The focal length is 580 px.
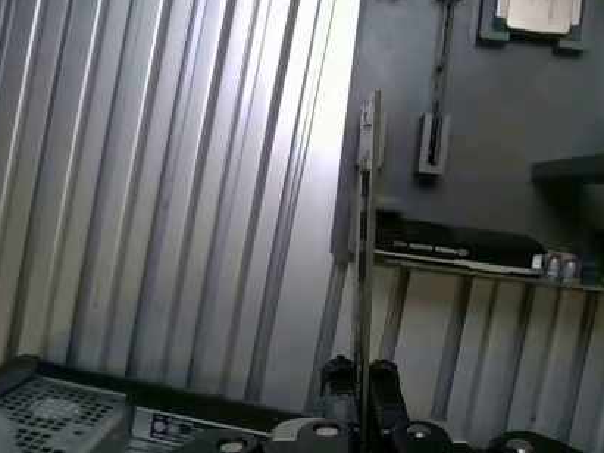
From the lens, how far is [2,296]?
37.0cm

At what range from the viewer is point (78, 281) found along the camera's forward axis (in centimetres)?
36.9

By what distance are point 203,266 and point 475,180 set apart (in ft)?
0.579

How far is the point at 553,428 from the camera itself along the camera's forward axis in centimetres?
36.2

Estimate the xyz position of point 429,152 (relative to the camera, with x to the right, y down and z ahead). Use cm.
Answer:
(7.4, -4.3, 33.4)

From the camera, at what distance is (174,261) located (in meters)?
0.367

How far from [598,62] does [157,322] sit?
0.316 metres

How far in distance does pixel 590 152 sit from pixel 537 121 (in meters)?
0.037

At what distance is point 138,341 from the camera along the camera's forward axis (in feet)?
1.208

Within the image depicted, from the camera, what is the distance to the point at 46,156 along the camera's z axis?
1.220ft

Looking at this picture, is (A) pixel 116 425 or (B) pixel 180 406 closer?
(A) pixel 116 425

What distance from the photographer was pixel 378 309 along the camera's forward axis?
367 mm

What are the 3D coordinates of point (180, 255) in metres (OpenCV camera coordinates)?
(-0.077, 0.018, 0.367)

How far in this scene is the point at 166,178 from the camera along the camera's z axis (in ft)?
1.202

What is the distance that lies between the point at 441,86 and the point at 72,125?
0.232 m

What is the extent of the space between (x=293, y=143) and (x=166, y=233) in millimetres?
98

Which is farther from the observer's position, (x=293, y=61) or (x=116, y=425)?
(x=293, y=61)

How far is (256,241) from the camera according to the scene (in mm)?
365

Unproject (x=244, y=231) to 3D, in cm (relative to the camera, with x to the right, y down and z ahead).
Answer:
(-3.6, 0.3, 36.5)

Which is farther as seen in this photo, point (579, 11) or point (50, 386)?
point (50, 386)

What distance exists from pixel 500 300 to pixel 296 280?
130mm
